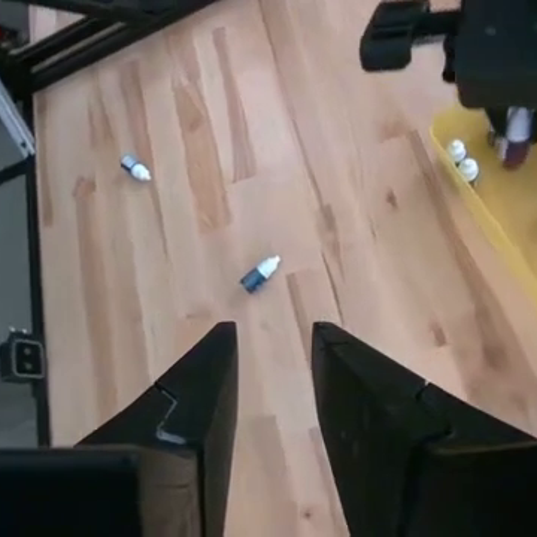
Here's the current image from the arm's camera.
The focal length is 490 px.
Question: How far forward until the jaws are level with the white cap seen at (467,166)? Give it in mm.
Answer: 347

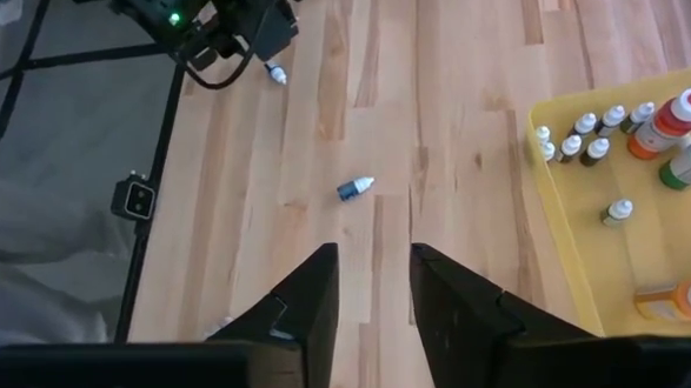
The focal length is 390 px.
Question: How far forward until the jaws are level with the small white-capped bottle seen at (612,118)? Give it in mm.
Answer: 326

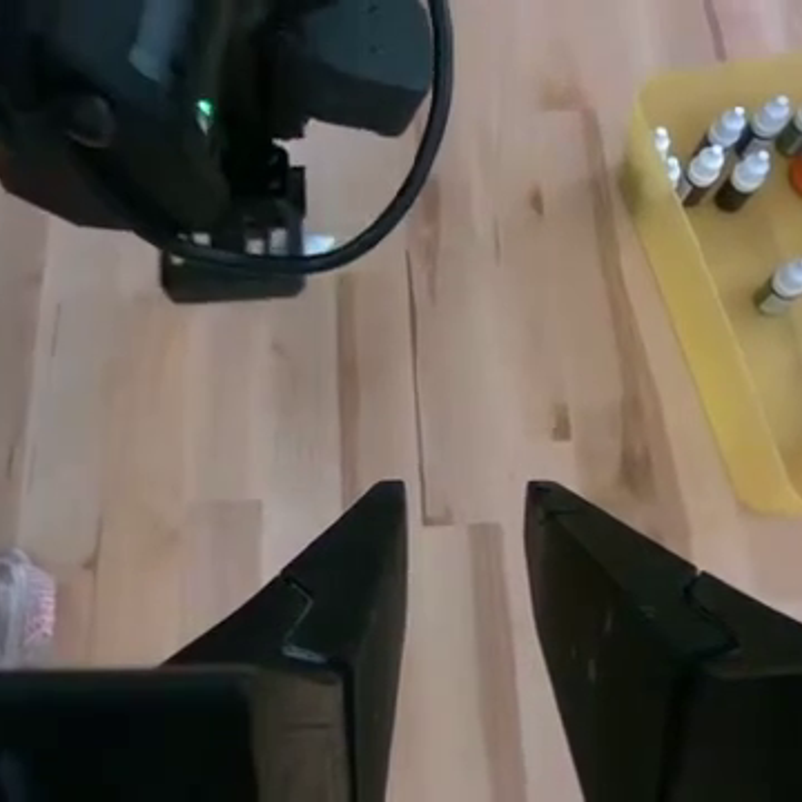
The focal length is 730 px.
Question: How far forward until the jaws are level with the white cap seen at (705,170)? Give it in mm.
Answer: 349

